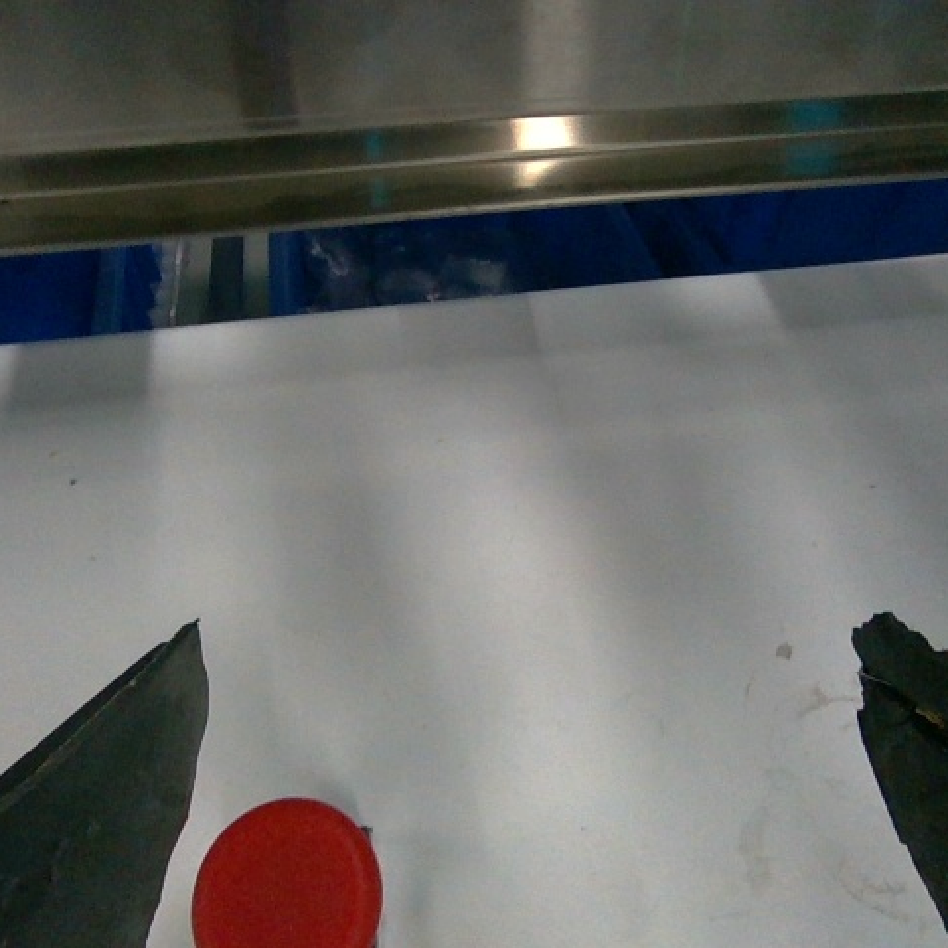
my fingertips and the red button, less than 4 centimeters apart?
no
